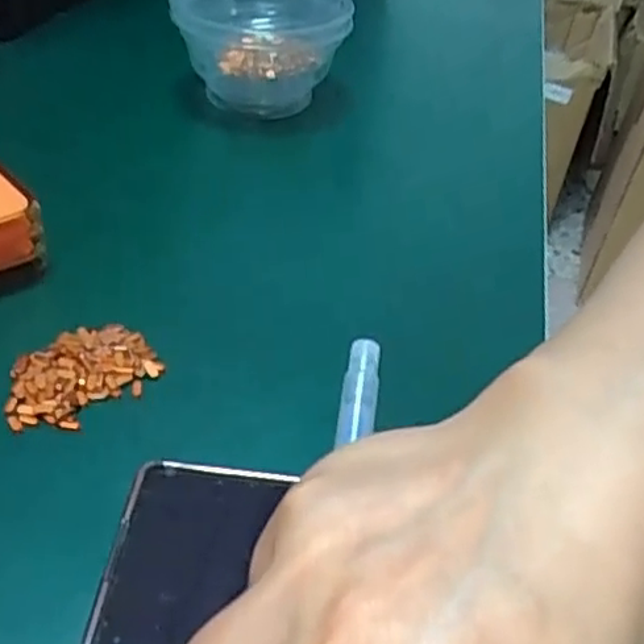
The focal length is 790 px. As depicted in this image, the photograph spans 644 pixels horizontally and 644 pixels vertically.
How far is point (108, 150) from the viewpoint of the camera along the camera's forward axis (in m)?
0.544

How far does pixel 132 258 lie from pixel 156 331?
0.085m

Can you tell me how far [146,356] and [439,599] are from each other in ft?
0.638

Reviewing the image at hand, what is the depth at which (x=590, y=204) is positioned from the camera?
6.648ft

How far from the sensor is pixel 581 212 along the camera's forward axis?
2.042 meters

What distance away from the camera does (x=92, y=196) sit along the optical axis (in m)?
0.583

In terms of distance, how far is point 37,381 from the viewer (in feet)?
0.993

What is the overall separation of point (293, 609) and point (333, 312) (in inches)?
22.50

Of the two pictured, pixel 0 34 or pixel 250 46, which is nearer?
pixel 250 46

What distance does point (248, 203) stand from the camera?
1.926 ft

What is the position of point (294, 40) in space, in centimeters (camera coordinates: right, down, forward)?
(-1.7, -17.2, 48.1)

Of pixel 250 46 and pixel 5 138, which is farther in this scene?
pixel 5 138

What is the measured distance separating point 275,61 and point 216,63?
3.7cm

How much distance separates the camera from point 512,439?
18.7cm

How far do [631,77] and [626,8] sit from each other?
262mm

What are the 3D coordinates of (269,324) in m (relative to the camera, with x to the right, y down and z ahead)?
(-0.047, 0.002, 0.709)

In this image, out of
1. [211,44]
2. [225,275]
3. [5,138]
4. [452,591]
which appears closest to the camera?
[452,591]

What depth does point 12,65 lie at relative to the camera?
21.82 inches

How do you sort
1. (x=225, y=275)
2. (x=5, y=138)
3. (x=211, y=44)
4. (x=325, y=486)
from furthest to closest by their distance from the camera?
(x=225, y=275)
(x=5, y=138)
(x=211, y=44)
(x=325, y=486)

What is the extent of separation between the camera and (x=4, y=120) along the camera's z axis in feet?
1.787

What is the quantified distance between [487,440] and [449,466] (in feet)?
0.040

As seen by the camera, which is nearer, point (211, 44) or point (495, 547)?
point (495, 547)

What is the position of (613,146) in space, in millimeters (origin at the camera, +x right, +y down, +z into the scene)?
(705, -425, 1934)
